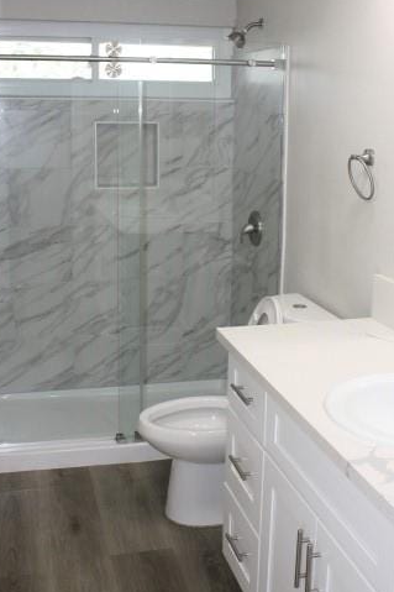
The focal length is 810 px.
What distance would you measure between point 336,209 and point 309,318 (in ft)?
1.40

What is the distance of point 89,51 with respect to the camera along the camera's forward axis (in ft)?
13.9

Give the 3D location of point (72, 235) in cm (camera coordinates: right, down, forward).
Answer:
(-62, -30, 407)

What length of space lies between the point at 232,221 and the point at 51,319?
1.09 meters

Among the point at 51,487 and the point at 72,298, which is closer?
the point at 51,487

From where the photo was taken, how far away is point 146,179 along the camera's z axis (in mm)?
3676

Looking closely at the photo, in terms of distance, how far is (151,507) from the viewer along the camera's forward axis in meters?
3.26

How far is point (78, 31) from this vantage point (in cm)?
424

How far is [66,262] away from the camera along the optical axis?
13.5 feet

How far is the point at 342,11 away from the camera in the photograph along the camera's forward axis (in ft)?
9.48

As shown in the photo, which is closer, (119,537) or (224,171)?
(119,537)

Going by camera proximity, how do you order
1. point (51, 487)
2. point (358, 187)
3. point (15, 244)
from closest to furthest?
point (358, 187) < point (51, 487) < point (15, 244)

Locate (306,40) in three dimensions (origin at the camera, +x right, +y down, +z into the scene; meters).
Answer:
(0.45, -1.04, 3.27)

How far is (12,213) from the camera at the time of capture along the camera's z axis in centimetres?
405

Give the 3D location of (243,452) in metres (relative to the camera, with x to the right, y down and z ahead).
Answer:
(0.14, 0.47, 2.49)

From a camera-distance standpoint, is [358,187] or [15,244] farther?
[15,244]

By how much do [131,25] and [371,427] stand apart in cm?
311

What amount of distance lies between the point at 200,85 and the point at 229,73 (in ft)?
0.57

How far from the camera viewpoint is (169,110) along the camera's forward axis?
3.63 m

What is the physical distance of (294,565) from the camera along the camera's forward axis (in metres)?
2.03

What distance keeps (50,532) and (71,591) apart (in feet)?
1.34

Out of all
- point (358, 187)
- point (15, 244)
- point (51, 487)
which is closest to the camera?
point (358, 187)

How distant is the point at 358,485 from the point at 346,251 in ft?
4.89
